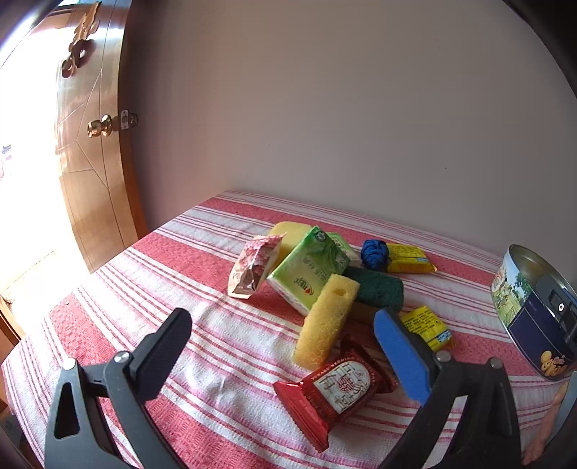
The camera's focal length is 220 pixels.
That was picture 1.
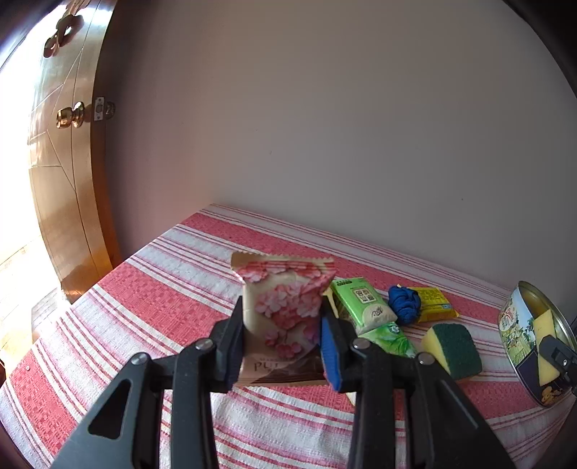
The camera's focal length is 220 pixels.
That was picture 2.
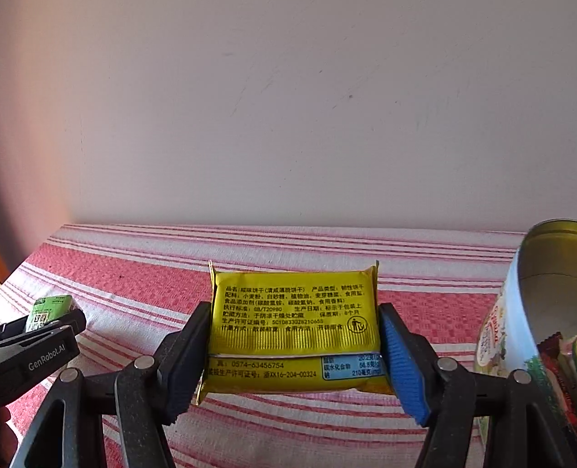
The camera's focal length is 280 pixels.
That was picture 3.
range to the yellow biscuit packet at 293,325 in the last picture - 9.7 centimeters.
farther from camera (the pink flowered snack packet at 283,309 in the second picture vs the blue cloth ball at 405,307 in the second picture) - The blue cloth ball.
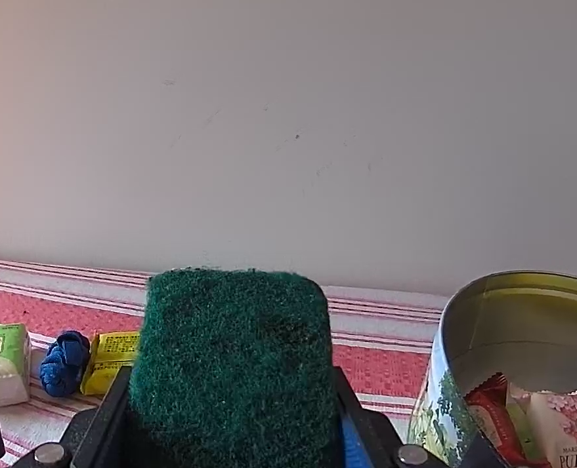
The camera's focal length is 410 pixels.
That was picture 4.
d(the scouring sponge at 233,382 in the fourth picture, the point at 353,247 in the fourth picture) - 29.5 centimeters.
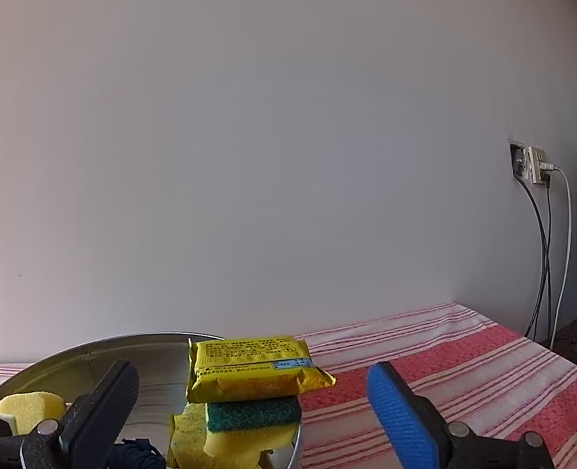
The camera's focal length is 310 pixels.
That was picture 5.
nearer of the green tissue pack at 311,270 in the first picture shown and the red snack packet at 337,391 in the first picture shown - The red snack packet.
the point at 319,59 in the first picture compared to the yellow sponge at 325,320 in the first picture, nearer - The yellow sponge at 325,320 in the first picture.
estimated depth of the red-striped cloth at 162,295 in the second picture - 20.1 centimeters.
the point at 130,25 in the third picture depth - 24.5 centimeters.
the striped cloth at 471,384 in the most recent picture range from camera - 27.0 centimeters.
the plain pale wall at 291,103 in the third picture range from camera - 27.4 centimeters.
